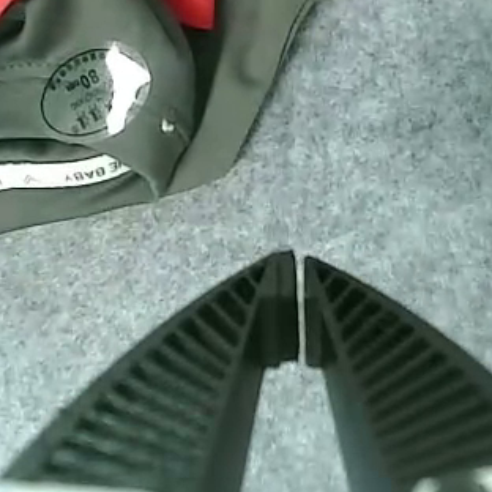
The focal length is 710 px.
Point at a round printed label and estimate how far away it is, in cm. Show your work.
Position in the image: (93, 95)
Opposite edges: (43, 94), (149, 87)
Size in pixels = sqrt((149 - 43)^2 + (94 - 87)^2) = 106 px
Real size ≈ 3.0 cm
Depth = focal length * real size / size in pixels = 710 * 3.0 / 106 = 20.1 cm
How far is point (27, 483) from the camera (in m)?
0.075
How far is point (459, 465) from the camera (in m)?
0.078
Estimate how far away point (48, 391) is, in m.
0.239
